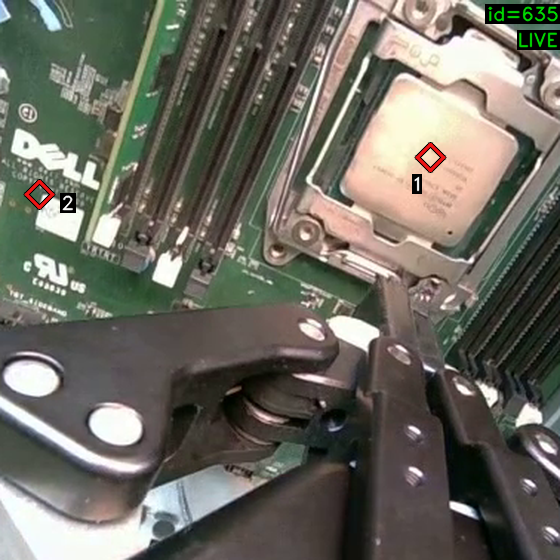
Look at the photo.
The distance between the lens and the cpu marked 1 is 170 mm.
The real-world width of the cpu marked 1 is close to 43 mm.
